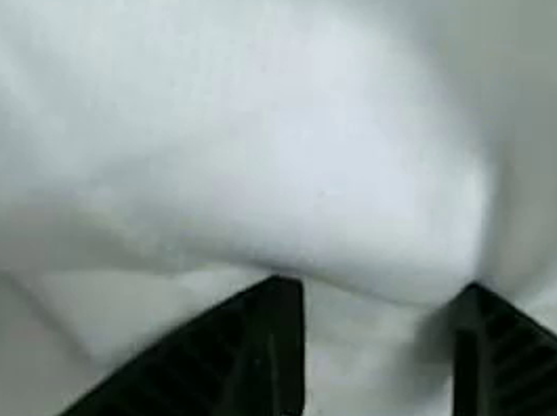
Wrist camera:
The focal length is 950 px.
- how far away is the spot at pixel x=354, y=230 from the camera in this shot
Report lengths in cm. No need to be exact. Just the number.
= 15
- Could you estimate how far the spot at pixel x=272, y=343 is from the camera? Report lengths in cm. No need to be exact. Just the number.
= 15
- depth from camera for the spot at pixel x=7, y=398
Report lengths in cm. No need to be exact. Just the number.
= 12
